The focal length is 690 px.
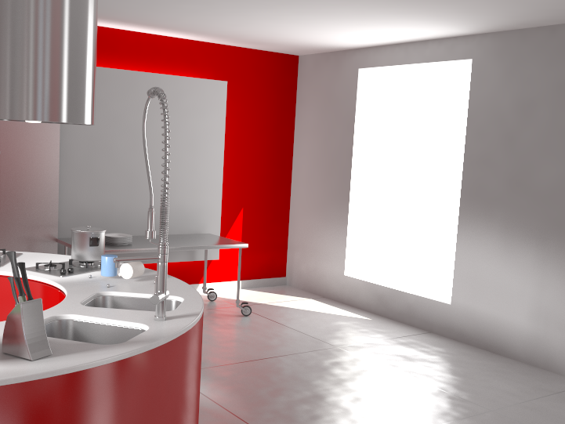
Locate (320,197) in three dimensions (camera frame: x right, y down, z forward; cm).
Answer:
(40, -16, 752)

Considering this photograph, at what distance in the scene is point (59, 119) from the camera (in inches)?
137

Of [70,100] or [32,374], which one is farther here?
[70,100]

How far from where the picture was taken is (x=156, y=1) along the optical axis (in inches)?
202

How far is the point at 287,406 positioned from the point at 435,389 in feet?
3.67

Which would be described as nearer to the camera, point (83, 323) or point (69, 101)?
point (83, 323)

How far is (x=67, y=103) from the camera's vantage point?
11.5ft

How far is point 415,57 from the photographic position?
6.40m

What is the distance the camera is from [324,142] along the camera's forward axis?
7.45 meters

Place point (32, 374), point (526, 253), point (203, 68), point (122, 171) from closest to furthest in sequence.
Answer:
point (32, 374) → point (526, 253) → point (122, 171) → point (203, 68)

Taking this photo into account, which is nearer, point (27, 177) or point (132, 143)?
point (27, 177)

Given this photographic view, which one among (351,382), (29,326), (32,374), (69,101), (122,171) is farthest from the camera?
(122,171)

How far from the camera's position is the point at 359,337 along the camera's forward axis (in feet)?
19.6

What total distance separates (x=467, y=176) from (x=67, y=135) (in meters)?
3.47

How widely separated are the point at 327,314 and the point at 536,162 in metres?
2.42

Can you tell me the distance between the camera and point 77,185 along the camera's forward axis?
615 cm

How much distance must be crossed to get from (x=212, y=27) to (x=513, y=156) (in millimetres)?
2798

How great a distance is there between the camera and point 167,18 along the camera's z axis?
5831 millimetres

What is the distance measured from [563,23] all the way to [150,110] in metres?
3.57

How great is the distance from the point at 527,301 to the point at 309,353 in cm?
176

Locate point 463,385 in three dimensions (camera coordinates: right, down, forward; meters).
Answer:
(1.27, 1.21, 4.88)

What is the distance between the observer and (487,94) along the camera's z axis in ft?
18.9

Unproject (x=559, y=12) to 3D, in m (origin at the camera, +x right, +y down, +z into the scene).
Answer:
(1.89, -1.36, 4.83)
